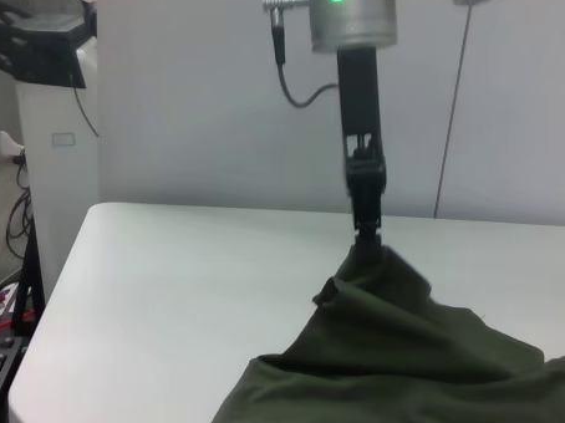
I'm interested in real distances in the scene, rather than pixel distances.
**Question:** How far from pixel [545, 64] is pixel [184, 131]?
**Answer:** 15.4 in

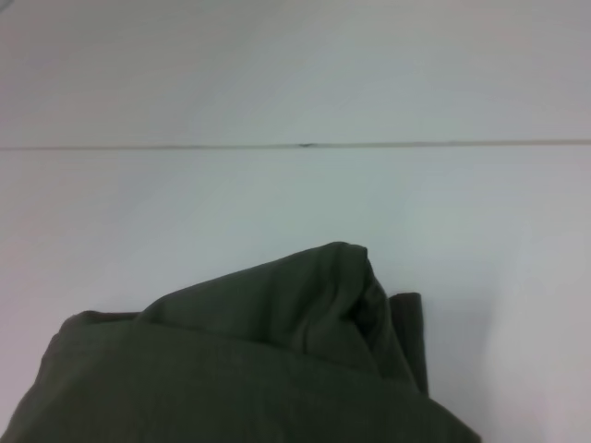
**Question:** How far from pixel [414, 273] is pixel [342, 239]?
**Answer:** 2.2 in

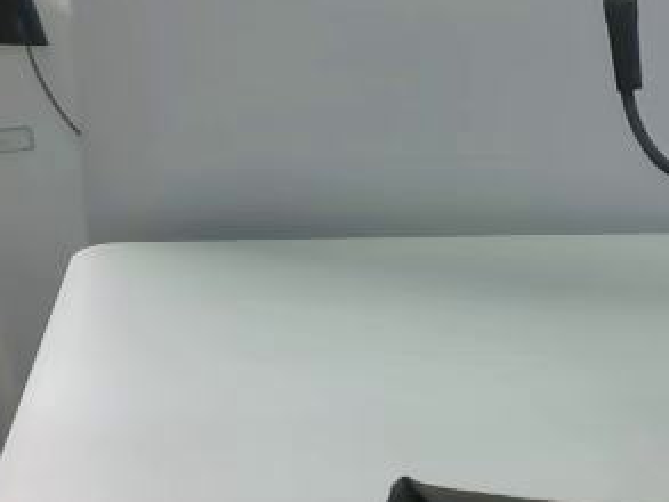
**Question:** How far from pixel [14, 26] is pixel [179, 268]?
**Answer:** 35.7 in

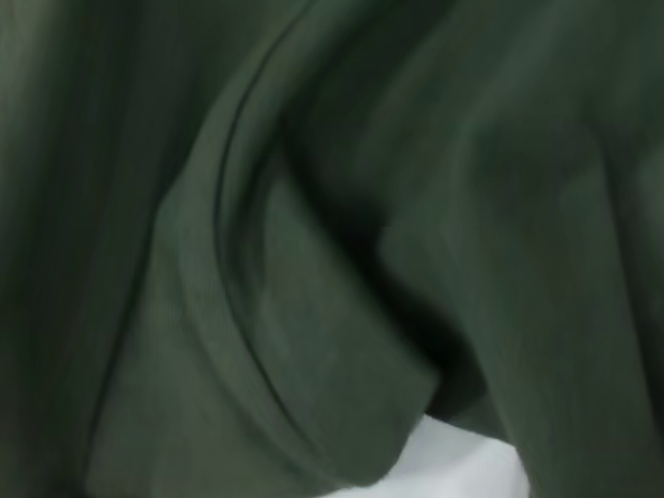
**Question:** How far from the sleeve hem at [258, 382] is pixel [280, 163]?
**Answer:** 1.6 in

